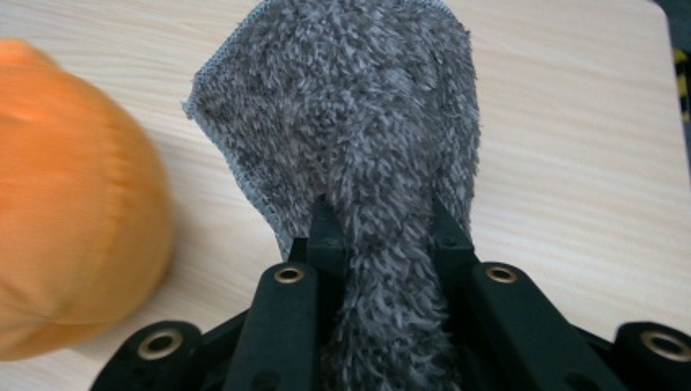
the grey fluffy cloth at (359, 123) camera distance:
90 millimetres.
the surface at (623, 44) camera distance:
306 millimetres.
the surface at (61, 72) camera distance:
160 millimetres.
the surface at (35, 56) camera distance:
158 millimetres.
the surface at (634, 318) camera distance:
190 millimetres.
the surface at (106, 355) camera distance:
187 millimetres.
